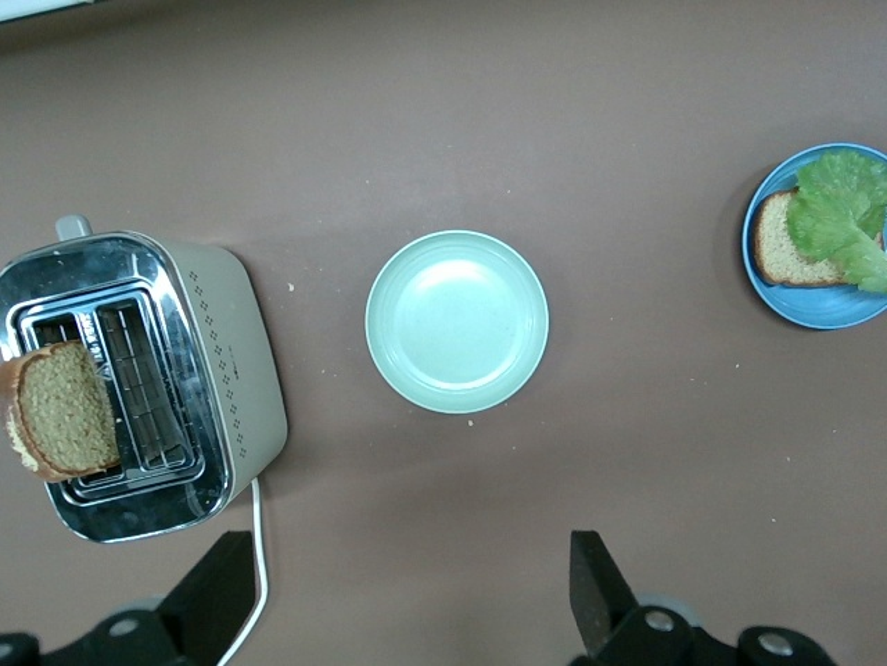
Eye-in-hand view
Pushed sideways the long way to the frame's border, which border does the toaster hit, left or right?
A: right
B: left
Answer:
A: right
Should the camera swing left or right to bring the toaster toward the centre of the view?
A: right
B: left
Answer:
B: left
